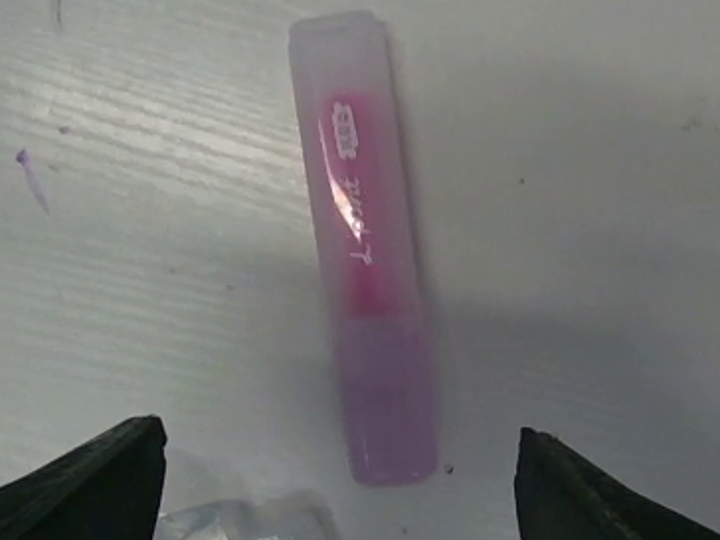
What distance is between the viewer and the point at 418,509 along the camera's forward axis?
0.214 meters

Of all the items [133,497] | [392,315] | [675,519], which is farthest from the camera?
[392,315]

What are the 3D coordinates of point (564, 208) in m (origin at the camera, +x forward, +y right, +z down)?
(0.202, 0.053, -0.015)

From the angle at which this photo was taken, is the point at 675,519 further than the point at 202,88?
No

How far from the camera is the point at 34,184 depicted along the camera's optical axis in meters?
0.207

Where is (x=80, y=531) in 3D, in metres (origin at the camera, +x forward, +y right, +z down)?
(0.105, -0.039, 0.036)

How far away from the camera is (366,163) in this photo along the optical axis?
19.0 cm

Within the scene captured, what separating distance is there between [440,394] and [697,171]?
8.8 centimetres

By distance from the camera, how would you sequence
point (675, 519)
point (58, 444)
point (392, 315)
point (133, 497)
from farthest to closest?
point (58, 444)
point (392, 315)
point (133, 497)
point (675, 519)

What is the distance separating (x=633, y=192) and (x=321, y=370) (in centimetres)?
9.4

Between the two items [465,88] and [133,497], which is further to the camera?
[465,88]

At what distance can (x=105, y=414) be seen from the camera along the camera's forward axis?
214 millimetres

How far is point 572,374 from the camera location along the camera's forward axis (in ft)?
0.681

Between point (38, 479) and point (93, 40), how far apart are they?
13.0 cm

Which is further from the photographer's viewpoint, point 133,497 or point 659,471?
point 659,471

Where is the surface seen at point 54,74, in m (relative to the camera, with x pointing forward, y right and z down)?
(0.203, -0.078, -0.049)

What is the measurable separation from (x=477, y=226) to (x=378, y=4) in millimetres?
60

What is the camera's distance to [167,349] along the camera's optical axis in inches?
8.31

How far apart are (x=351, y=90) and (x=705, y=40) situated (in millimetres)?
88

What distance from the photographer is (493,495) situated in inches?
8.37

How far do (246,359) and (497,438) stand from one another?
0.072 meters

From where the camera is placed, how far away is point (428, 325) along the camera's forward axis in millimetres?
207

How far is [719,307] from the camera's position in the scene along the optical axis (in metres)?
0.204
